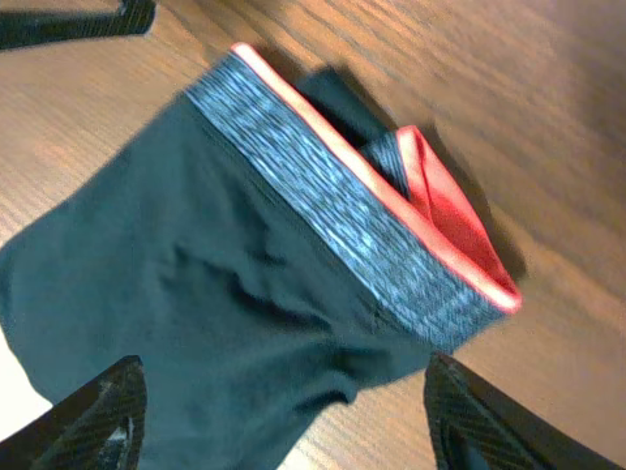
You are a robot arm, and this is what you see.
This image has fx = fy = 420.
Which is the closer of the two, the spot at (x=427, y=263) or the spot at (x=613, y=101)? Going with the spot at (x=427, y=263).
Is the spot at (x=7, y=383) more distant from the camera than 14 centimetres? yes
Camera distance of the spot at (x=384, y=195)? 21.0 centimetres from the camera.
Would you say the spot at (x=434, y=34) lies more than 30 centimetres from where the camera is? no
Work out how far the spot at (x=228, y=37) is from the camera's viewpoint. Its depth is about 26.1 centimetres.
Say whether the spot at (x=549, y=163) is located less than 20 centimetres from the camera that shot this. no
